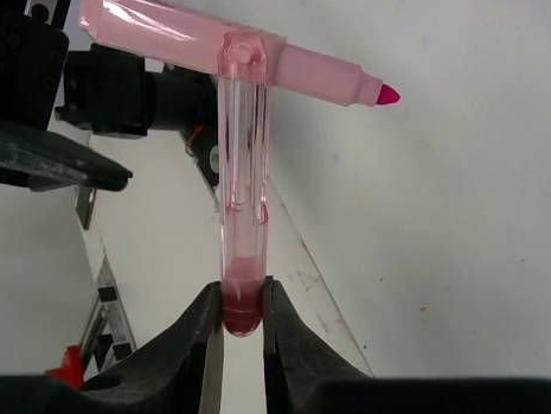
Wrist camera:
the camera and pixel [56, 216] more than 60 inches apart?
No
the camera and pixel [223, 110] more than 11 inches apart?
No
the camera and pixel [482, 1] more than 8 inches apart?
Yes
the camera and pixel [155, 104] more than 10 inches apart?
Yes
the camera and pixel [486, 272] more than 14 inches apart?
No
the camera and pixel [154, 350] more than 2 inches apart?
Yes
